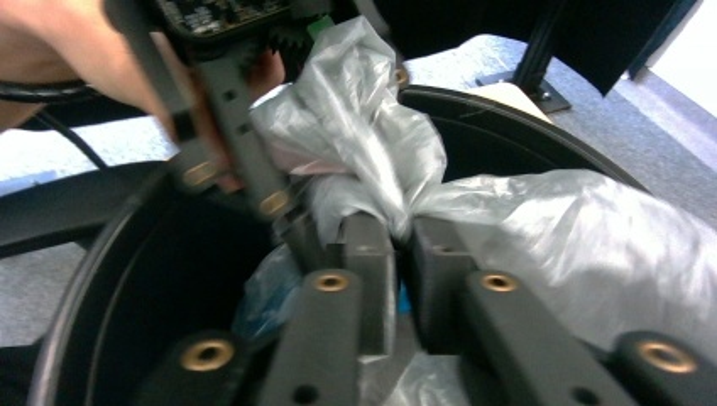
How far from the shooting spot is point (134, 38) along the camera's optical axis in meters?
0.101

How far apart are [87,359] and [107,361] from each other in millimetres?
12

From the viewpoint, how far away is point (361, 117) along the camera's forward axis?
0.099 meters

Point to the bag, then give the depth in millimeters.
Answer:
[558,229], 98 millimeters

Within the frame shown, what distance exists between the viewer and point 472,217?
98 millimetres

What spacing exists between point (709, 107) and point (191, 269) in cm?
204.2

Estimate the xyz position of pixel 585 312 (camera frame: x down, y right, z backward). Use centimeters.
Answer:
(2.9, 6.0, -9.6)

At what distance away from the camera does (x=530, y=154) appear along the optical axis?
0.646 feet

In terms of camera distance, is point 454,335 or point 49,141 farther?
point 49,141

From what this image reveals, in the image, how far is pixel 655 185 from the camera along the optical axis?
1.327 meters

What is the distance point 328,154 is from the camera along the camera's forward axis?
0.102m

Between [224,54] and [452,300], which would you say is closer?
[452,300]

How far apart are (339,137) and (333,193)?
1.5 centimetres

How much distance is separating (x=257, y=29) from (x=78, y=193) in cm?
44.0

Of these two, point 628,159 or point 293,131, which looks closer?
point 293,131

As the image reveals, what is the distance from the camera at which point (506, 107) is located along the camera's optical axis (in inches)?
7.84

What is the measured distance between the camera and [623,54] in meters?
1.174

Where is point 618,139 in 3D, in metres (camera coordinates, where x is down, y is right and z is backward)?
(-0.253, 1.044, -1.464)
